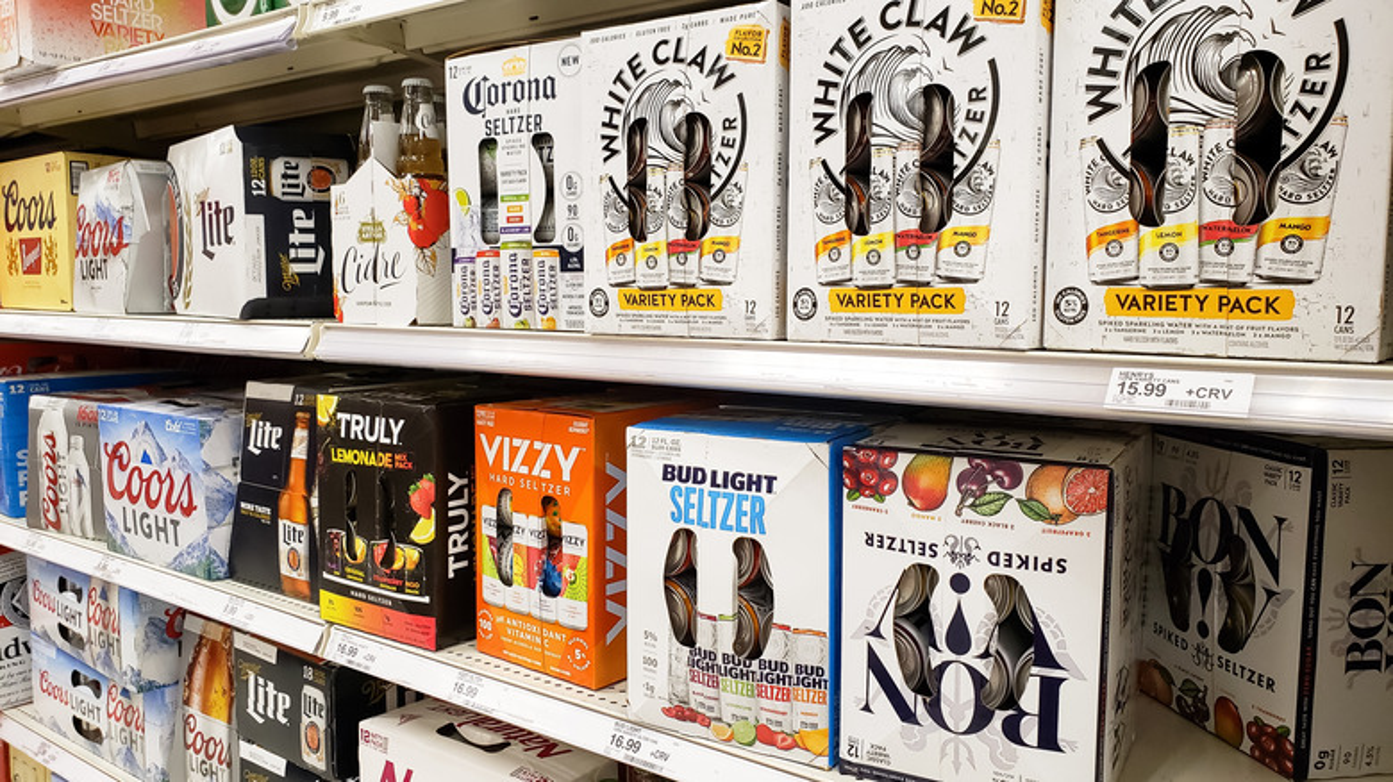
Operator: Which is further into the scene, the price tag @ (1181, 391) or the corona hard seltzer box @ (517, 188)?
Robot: The corona hard seltzer box.
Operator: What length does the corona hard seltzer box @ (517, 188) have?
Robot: Around 23.5 centimeters.
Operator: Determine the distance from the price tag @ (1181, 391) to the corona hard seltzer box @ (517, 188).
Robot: Around 56.0 centimeters.
